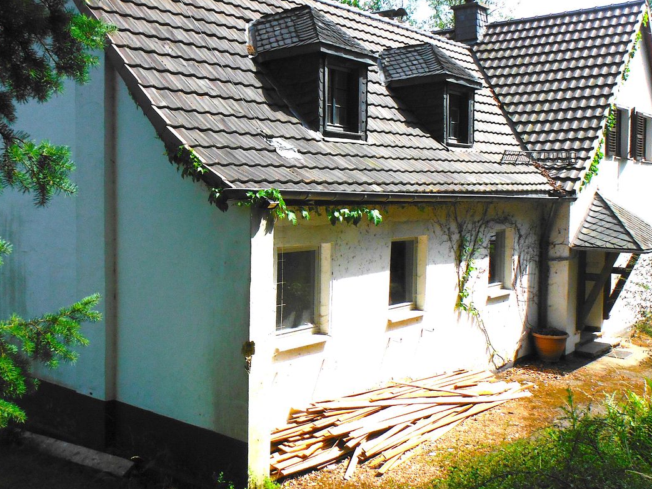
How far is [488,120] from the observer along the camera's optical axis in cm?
1352

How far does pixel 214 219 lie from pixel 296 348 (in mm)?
1911

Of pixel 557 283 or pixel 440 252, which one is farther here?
pixel 557 283

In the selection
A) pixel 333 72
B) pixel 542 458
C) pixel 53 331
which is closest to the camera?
pixel 53 331

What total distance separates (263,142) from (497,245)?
609 cm

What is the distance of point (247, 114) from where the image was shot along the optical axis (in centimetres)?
807

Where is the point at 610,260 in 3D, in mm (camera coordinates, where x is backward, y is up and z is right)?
(-12755, -303, 5546)

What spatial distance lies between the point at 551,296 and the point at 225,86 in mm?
8093

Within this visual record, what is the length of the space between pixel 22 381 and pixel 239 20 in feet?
24.3

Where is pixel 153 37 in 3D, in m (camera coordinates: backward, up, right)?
(-7.94, 2.56, -2.13)

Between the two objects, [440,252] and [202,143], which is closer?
[202,143]

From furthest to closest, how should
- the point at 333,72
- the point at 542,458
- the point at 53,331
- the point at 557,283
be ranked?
the point at 557,283 > the point at 333,72 > the point at 542,458 > the point at 53,331

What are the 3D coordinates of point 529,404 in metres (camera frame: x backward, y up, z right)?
(-10.16, -2.45, 3.13)

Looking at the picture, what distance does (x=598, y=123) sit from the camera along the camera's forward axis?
43.5 feet

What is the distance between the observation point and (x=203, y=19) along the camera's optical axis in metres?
9.06

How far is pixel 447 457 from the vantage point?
7.95 metres

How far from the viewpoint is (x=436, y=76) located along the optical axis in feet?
36.1

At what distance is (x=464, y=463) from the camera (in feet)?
25.2

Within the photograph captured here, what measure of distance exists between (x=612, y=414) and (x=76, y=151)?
6658mm

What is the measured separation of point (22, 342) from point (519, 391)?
875cm

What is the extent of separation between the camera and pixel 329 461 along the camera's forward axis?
756 cm

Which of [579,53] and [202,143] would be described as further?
[579,53]

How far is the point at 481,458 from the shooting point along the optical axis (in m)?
7.52
